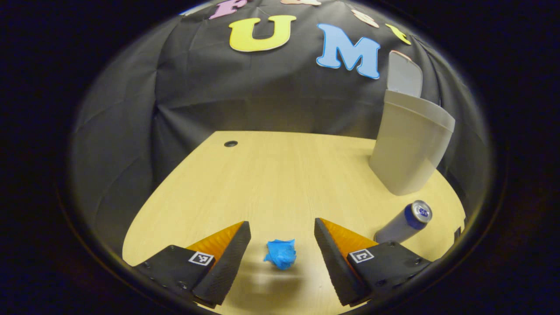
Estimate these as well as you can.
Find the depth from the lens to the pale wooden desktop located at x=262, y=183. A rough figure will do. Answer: 33 cm
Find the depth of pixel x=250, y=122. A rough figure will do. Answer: 60 cm
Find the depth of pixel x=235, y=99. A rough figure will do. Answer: 53 cm
